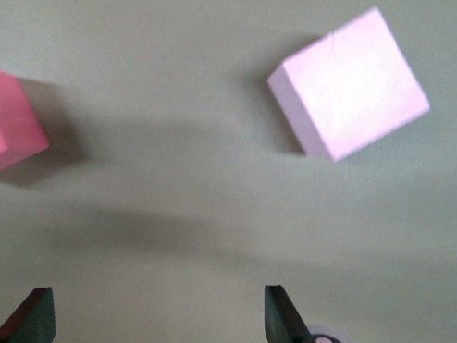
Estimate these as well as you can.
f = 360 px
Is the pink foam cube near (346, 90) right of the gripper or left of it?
Hmm, right.
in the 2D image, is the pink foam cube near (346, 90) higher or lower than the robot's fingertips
In the 2D image, the pink foam cube near (346, 90) appears higher than the robot's fingertips.
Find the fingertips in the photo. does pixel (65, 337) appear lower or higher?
In the photo, pixel (65, 337) appears lower than the fingertips.
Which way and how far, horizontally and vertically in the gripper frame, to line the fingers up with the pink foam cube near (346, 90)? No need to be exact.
Move 4 inches to the right and 4 inches up.
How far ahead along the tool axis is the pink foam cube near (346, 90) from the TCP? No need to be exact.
Looks like 2 inches.
